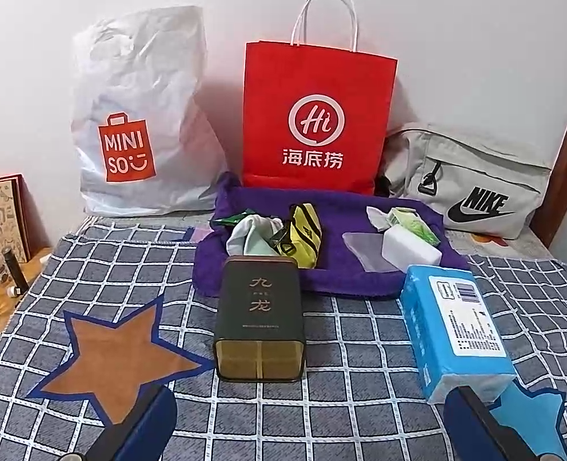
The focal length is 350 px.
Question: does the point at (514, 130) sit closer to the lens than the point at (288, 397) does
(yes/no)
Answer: no

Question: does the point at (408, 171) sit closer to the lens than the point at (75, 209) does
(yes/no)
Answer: yes

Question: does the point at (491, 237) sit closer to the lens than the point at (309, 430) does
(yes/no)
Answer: no

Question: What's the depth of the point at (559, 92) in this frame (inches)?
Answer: 22.6 inches

